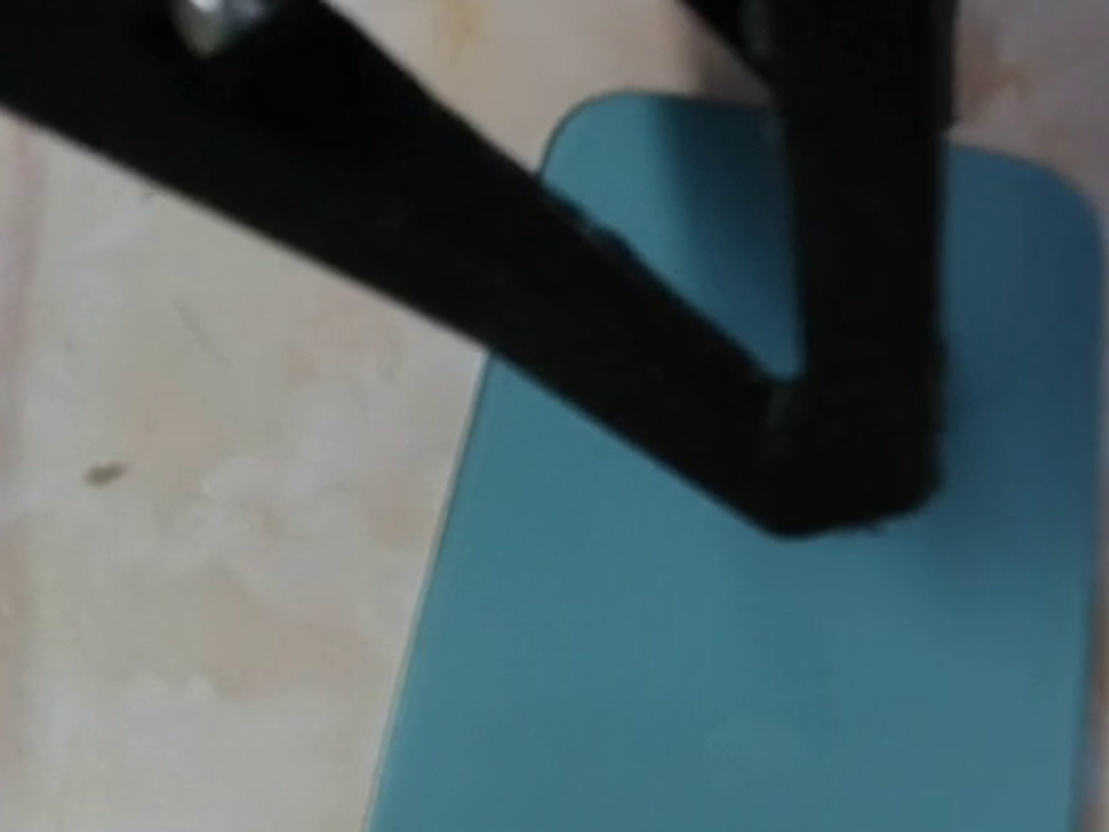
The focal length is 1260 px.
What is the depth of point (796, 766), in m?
0.126
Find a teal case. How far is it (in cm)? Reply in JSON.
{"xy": [722, 776], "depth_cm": 12.5}
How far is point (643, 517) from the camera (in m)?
0.136
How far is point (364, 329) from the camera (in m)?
0.150
